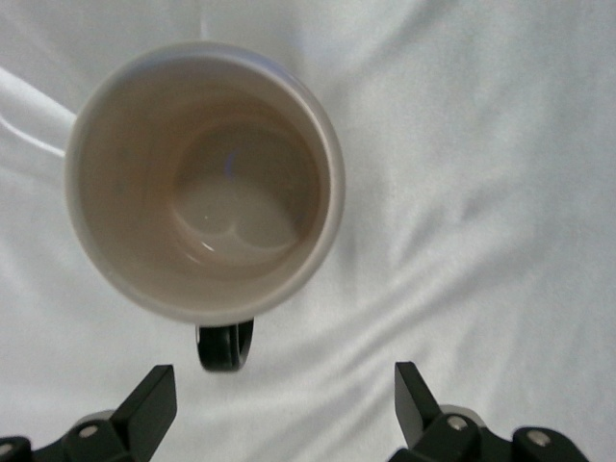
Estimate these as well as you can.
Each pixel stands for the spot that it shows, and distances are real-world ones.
The Euclidean distance from point [89, 448] to point [525, 297] measures 208mm.
In camera coordinates, point [341, 152] has a depth of 197mm.
Of point [89, 448] and point [27, 192], the one in front from the camera's view is point [89, 448].
Point [278, 364] has a depth from the camera of 205mm.
Along the camera's viewing axis, point [410, 446] is 115mm out.
Going straight from point [410, 446] to point [341, 152] covers 137mm.
As far as I can tell, point [525, 297] is 205mm from the camera.
The straight-line distance between point [27, 192] and point [322, 178] is 156mm.
